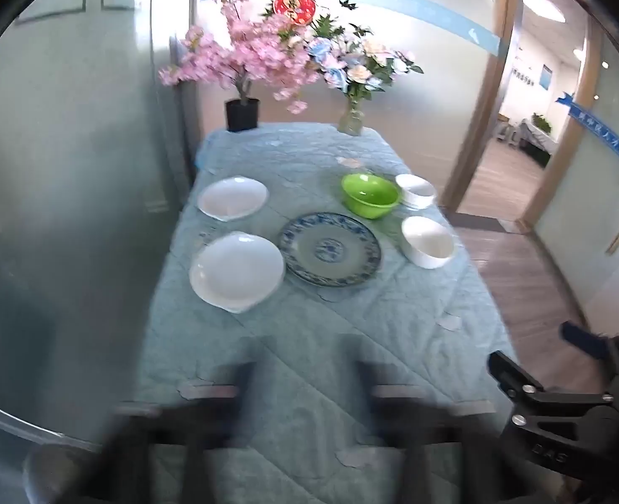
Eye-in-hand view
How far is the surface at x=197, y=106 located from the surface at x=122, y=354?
approx 102.6 centimeters

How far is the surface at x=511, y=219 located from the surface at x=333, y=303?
approx 174.6 centimeters

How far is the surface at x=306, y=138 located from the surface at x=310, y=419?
approx 83.0 centimeters

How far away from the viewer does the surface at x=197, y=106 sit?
The camera is 91.8 centimeters from the surface at x=197, y=106.

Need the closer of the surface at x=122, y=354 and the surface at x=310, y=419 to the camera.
The surface at x=310, y=419.

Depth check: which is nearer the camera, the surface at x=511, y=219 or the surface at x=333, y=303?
Closer: the surface at x=333, y=303

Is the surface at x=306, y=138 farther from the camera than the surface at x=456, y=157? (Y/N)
N.

